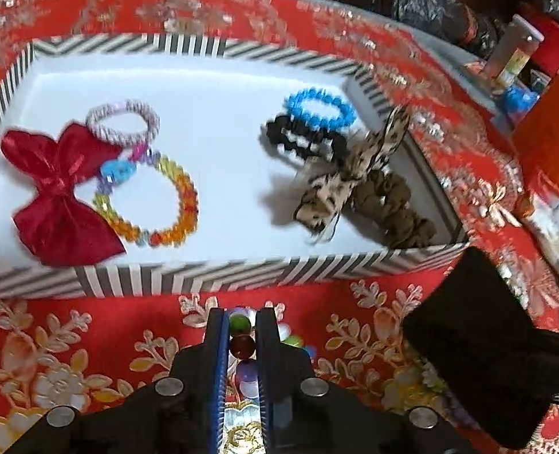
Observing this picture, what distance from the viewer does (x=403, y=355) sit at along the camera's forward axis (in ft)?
0.67

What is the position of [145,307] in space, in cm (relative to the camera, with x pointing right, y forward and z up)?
(-7.1, 17.4, -4.3)

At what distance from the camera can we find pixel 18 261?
0.520 feet

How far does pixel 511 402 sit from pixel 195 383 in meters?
0.14

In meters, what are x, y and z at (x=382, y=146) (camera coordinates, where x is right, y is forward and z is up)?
(0.081, 0.263, 0.062)

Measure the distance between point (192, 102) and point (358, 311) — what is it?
8.15 inches

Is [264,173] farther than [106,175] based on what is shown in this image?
Yes

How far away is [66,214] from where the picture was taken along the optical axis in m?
0.17

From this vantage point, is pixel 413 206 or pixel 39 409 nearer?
pixel 39 409

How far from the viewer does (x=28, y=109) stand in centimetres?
22.0

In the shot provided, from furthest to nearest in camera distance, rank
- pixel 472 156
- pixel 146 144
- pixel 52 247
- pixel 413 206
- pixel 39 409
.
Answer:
pixel 472 156 > pixel 413 206 > pixel 146 144 > pixel 52 247 > pixel 39 409

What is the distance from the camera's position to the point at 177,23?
0.37m

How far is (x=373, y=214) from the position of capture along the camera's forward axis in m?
0.24

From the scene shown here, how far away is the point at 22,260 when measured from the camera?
160 mm

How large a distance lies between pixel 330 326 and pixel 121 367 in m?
0.12

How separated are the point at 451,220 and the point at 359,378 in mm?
138

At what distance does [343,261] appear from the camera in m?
0.19

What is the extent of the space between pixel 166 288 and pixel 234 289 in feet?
0.13

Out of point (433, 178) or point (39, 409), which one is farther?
point (433, 178)

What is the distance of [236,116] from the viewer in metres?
0.28

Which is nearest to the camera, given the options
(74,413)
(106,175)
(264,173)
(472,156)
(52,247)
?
(74,413)

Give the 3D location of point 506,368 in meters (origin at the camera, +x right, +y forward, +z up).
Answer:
(0.101, 0.121, -0.061)

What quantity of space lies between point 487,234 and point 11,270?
374mm
